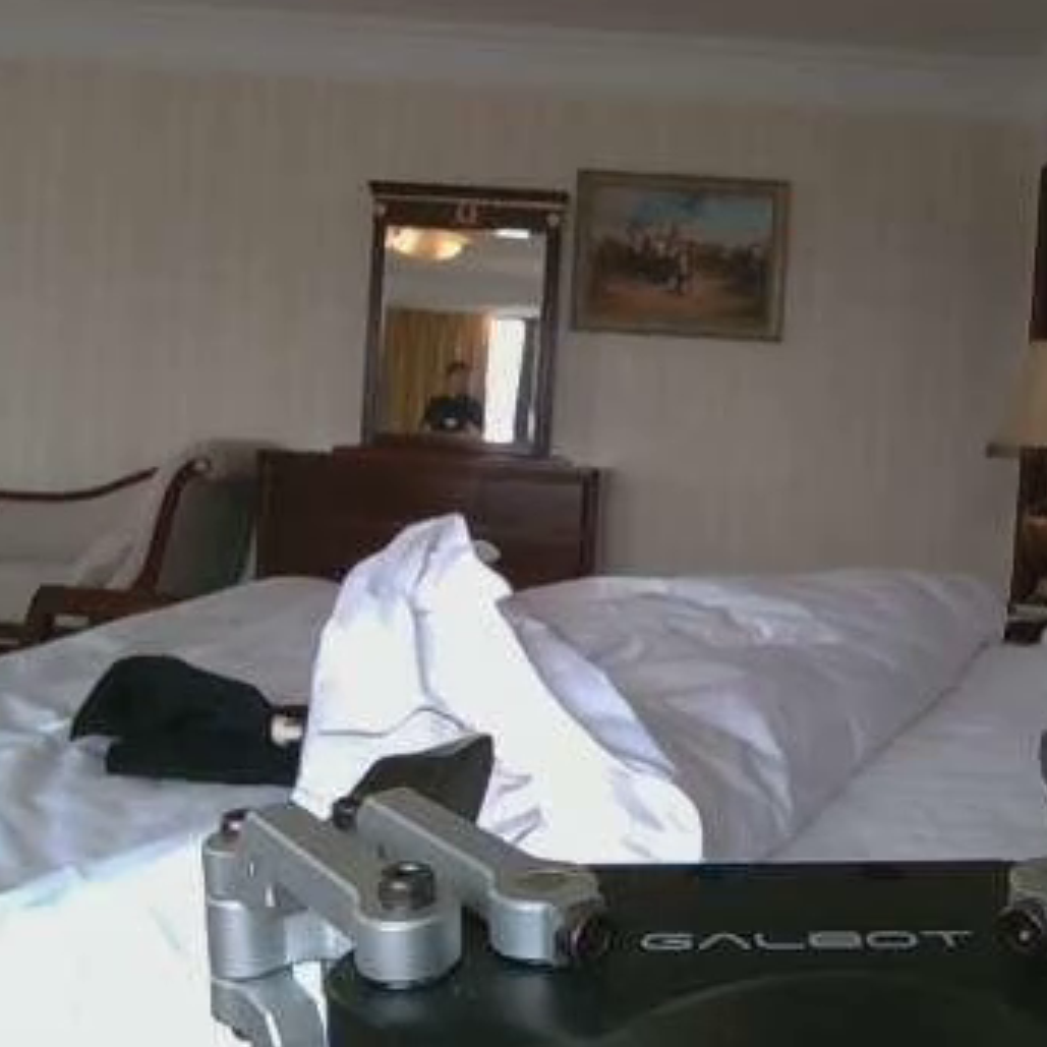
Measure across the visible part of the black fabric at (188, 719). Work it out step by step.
Actual size ≈ 19.4 cm
Endpoints: (79, 710), (270, 727)
Size in pixels = √((270 - 79)² + (727 - 710)²) = 192 px
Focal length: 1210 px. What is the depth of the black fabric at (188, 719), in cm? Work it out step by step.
Depth = focal length · actual size / size in pixels = 1210 · 19.4 / 192 = 122.3 cm
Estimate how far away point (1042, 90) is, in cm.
444.9
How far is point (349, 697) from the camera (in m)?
1.085
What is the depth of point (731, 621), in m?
1.592
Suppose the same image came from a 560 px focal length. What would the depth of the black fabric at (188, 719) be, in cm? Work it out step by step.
Depth = focal length · actual size / size in pixels = 560 · 19.4 / 192 = 56.6 cm
